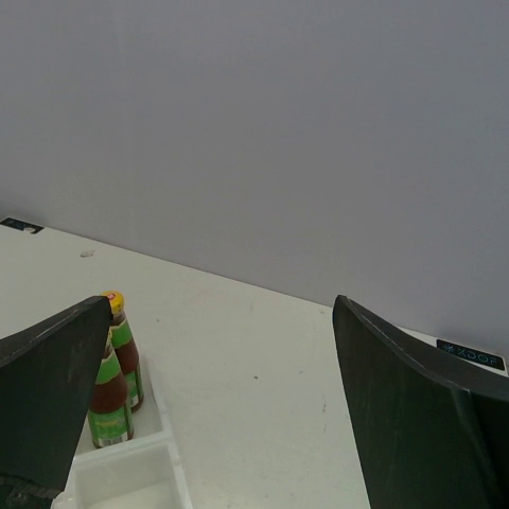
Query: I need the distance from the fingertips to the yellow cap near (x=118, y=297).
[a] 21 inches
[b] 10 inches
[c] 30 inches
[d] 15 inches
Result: [d]
